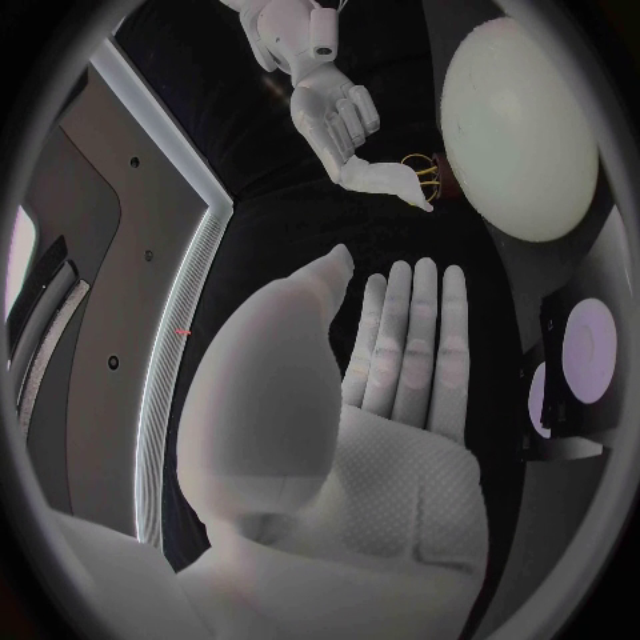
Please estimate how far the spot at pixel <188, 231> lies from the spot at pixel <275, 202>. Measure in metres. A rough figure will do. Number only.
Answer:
0.72
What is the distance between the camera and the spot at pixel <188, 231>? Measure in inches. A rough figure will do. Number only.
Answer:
44
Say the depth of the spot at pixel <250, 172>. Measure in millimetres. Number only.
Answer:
1209
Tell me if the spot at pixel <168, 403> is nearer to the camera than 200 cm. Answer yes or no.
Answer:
yes
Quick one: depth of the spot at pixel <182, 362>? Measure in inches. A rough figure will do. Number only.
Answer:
45
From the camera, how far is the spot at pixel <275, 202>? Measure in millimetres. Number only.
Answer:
1165
